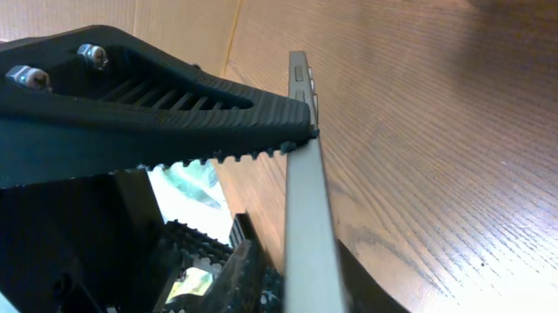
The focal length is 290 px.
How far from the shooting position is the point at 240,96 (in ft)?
0.245

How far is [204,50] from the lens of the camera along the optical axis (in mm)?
713

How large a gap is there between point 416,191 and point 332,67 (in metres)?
0.180

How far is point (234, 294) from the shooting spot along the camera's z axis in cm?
6.6

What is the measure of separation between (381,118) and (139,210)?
0.714ft

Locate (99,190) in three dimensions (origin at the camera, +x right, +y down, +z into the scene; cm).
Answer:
(-7.0, 1.3, 11.3)

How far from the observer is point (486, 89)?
19.0 cm

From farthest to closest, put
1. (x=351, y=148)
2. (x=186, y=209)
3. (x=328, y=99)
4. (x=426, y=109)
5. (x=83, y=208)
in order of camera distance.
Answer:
(x=186, y=209) → (x=328, y=99) → (x=351, y=148) → (x=426, y=109) → (x=83, y=208)

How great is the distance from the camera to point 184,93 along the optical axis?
8.0cm

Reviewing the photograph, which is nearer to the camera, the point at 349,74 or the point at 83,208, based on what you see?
the point at 83,208

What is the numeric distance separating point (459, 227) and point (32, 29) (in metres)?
0.798

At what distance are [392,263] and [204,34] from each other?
650 mm

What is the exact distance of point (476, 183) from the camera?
190mm

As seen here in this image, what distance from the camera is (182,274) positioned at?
0.447 feet

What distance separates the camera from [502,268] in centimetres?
17.4

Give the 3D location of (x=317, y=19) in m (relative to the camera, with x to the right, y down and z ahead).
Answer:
(0.051, -0.181, 0.380)

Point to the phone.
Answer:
[302, 201]

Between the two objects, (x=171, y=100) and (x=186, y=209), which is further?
(x=186, y=209)
